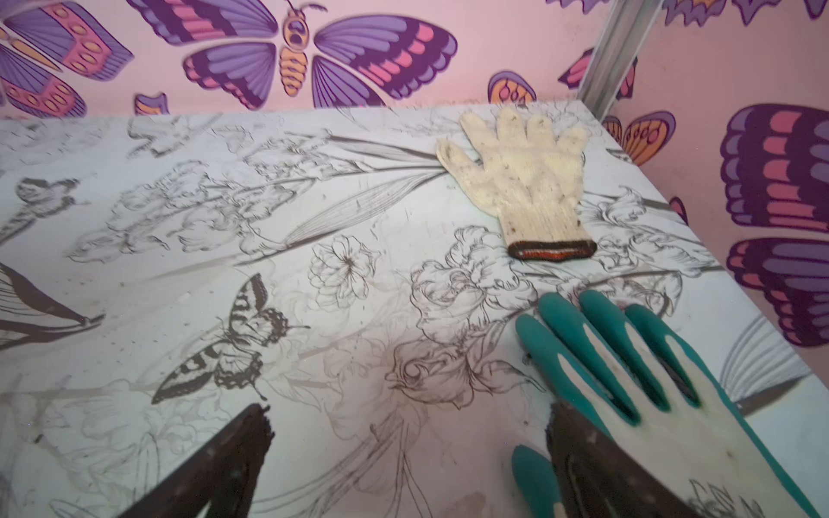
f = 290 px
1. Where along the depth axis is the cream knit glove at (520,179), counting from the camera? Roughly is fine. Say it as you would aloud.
twenty-eight centimetres
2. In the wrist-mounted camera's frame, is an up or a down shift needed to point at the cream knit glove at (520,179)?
up
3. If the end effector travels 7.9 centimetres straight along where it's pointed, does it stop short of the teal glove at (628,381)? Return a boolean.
false
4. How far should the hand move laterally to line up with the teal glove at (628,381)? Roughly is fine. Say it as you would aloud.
right eleven centimetres
